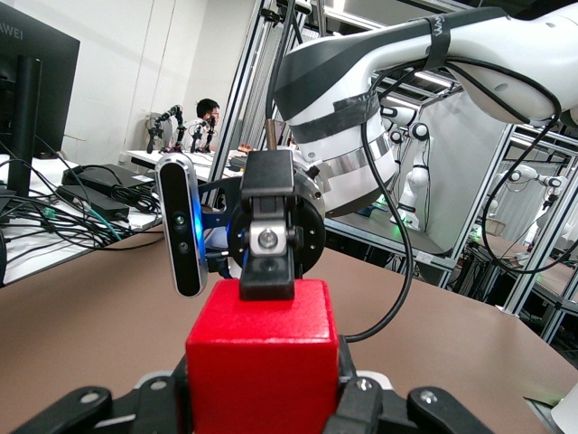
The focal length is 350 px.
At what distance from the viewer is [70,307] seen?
522 mm

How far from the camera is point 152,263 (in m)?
0.745

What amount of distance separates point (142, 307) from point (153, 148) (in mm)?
1863

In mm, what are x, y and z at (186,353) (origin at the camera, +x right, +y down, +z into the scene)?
(-34, 43, 113)

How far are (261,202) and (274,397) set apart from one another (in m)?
0.075

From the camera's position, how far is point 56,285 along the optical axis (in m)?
0.565

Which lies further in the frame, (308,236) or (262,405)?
(308,236)

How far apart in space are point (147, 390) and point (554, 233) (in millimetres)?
1484

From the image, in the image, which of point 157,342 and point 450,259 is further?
point 450,259

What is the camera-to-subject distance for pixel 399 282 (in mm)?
1180

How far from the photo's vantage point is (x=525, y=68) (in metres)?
0.358

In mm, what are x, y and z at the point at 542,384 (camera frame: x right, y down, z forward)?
(561, 366, 778)

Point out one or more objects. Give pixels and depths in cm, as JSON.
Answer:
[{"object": "red block", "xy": [262, 362], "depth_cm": 11.0}]

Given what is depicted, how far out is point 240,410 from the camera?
114 mm

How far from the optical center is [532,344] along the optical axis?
100.6cm

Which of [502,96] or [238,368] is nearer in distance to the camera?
[238,368]

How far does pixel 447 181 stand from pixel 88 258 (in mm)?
2275

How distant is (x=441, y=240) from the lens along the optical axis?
216.1cm
